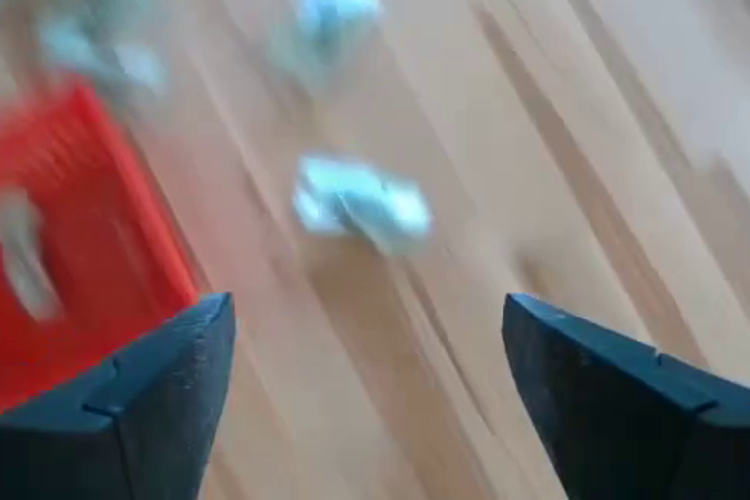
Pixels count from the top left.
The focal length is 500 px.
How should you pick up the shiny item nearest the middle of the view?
Pinch it gently across its narrow side.
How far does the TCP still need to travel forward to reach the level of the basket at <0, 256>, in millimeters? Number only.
130
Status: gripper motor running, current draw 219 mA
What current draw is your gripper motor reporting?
219 mA
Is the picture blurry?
Yes, it is blurry.
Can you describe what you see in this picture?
A blurry view past two dark gripper fingers shows a wooden surface with a few small, shiny light-blue objects and a red basket holding something whitish at the left.
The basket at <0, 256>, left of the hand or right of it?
left
